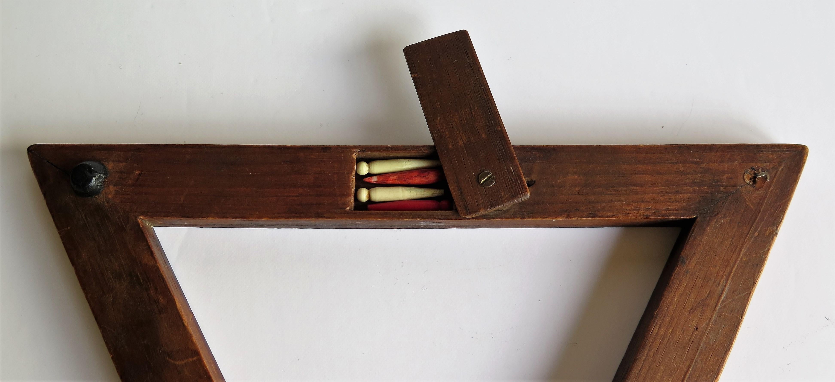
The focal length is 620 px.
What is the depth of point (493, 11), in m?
0.321
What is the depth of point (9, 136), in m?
0.308
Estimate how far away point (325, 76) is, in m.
0.315
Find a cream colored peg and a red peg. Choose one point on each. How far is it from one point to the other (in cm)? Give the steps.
Cream colored peg: at (400, 193), depth ≈ 27.7 cm
Red peg: at (407, 177), depth ≈ 28.0 cm
Offset in the image plane ≈ 0.8 cm
Depth offset = 28.0 − 27.7 = 0.3 cm
Total distance = √(offset in the image plane² + depth offset²) = √(0.8² + 0.3²) = 0.9 cm
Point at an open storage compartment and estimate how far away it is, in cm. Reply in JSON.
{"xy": [397, 155], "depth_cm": 28.4}
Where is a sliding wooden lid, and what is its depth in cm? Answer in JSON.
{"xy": [465, 125], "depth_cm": 27.9}
